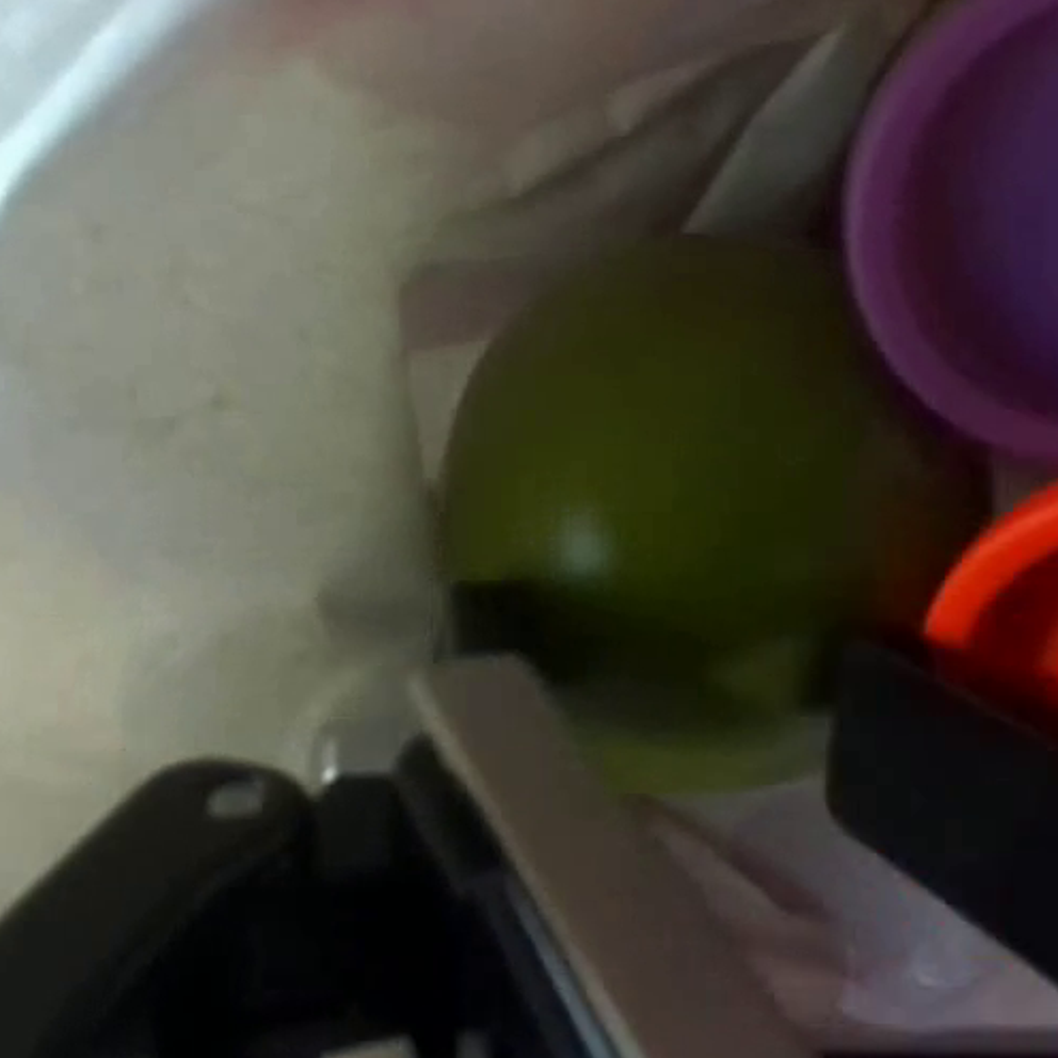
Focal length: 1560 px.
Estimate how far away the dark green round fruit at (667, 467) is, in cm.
15.9
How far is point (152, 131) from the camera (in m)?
0.122
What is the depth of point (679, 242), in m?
0.164
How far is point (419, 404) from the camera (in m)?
0.184
